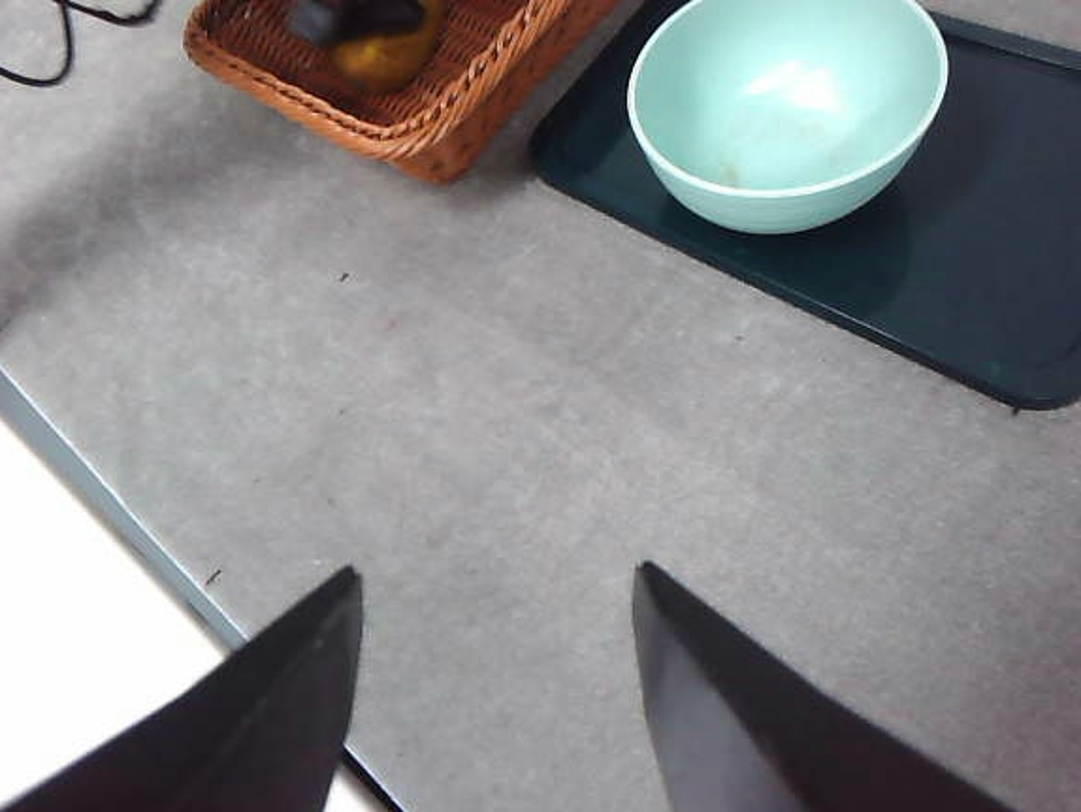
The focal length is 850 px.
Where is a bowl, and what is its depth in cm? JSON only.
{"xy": [790, 98], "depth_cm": 39.5}
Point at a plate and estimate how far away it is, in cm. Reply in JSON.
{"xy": [987, 279], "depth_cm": 33.7}
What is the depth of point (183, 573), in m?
0.383
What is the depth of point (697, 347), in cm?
36.3
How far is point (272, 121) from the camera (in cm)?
50.3
